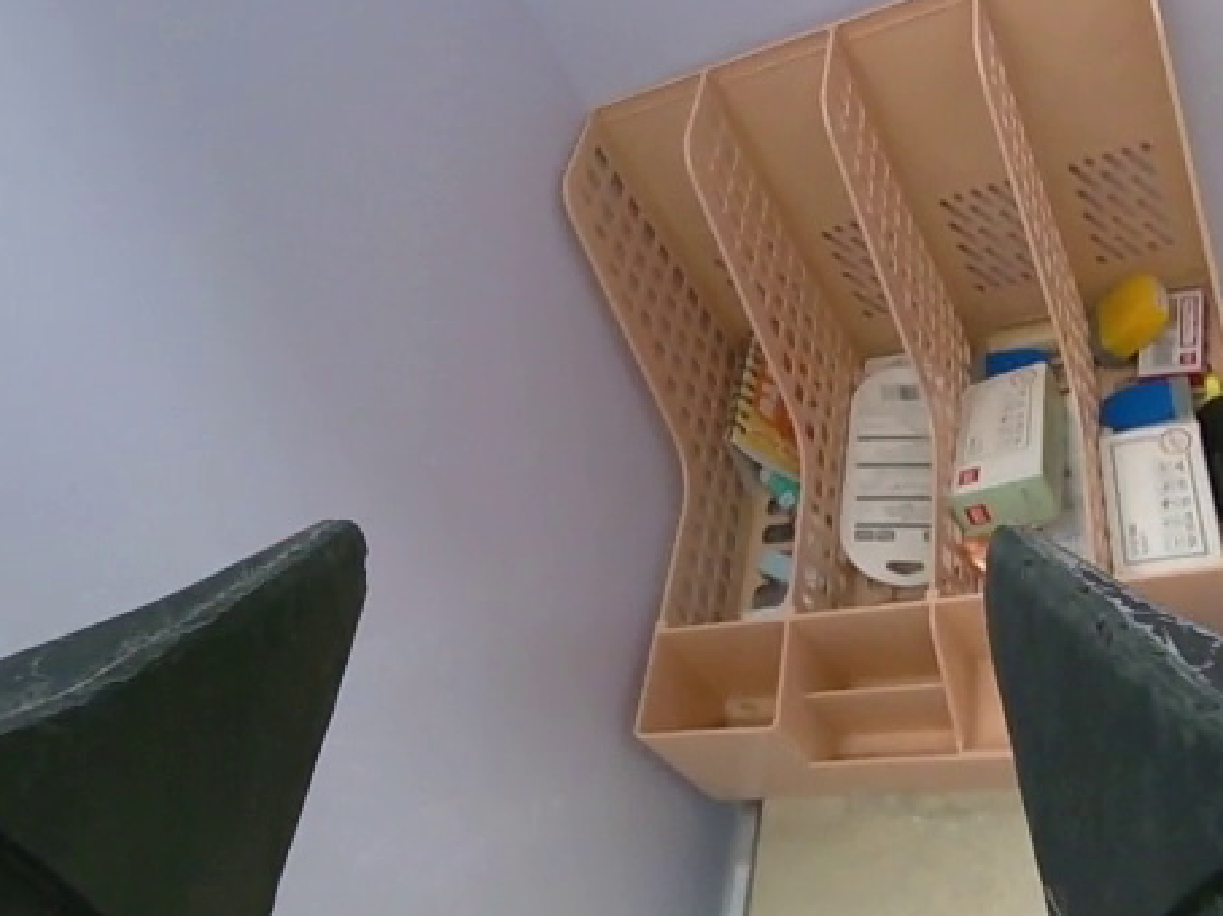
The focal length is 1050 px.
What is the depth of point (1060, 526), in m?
0.583
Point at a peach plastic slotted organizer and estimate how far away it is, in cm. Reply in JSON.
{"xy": [919, 176], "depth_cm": 64.7}
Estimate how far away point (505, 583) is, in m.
0.507
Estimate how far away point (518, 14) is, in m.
0.607
